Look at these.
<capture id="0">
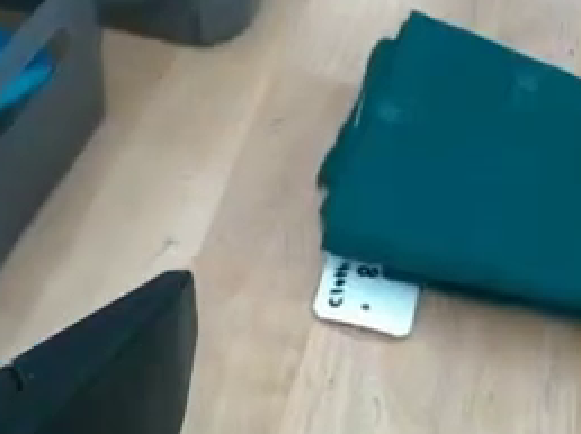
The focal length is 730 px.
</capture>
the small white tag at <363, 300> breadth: 0.024 m
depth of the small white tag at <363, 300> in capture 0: 0.260 m
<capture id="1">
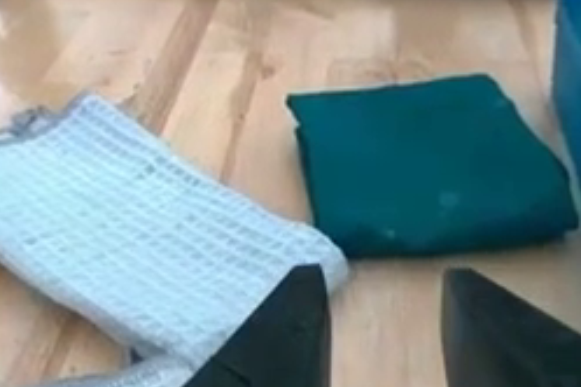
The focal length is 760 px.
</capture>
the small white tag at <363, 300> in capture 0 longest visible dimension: 0.035 m
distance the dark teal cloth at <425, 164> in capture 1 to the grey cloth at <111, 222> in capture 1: 0.159 m
